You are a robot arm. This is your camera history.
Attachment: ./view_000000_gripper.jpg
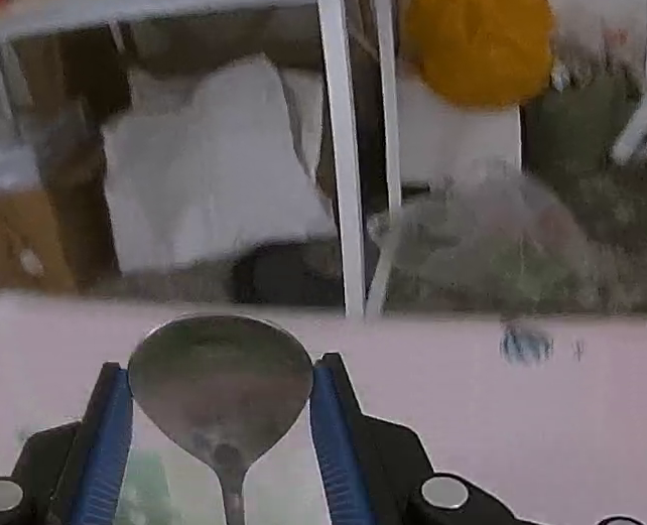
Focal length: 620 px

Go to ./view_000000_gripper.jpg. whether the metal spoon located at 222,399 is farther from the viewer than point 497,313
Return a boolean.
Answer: false
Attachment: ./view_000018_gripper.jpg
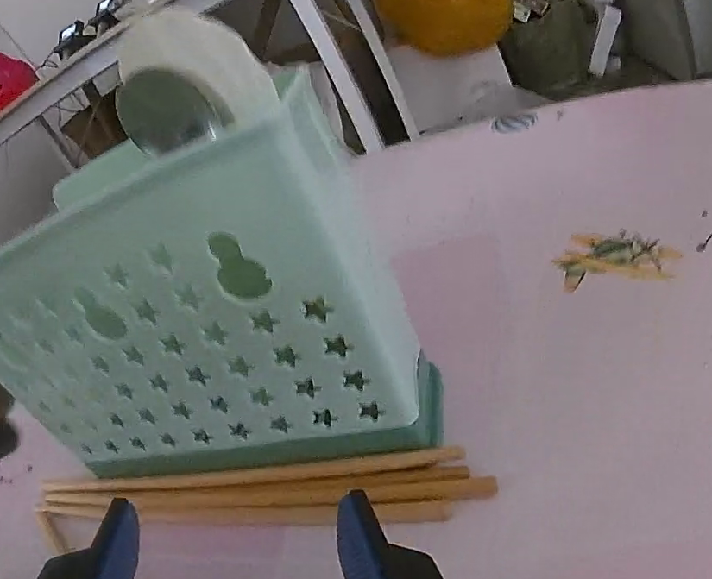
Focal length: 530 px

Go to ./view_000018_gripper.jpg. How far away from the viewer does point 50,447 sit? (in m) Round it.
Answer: It's about 0.3 m away.
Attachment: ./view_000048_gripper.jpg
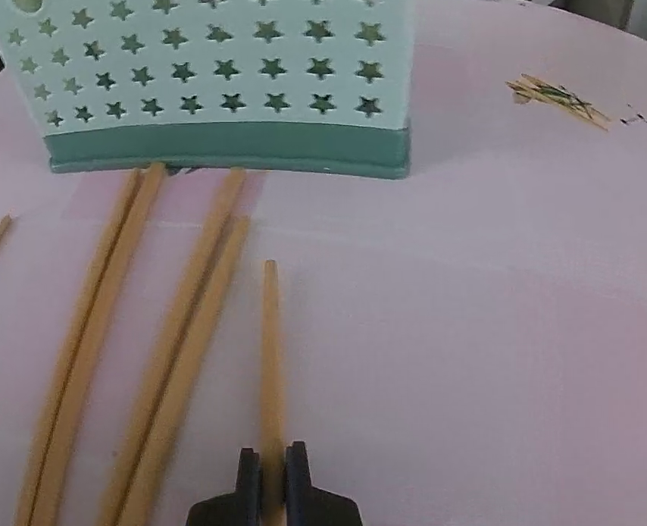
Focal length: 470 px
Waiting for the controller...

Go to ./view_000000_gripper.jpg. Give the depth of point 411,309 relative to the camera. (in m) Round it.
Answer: Close to 1.2 m.
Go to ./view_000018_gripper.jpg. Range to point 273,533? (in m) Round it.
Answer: Around 0.2 m.
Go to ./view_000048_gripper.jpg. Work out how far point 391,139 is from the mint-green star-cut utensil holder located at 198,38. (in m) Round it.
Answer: Around 0.1 m.
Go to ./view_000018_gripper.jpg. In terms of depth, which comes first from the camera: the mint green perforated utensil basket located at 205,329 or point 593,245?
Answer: The mint green perforated utensil basket located at 205,329.
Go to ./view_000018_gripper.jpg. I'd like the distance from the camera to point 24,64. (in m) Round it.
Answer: I'd say 1.0 m.
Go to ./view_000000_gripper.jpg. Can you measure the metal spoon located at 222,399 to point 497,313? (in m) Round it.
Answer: Close to 1.2 m.
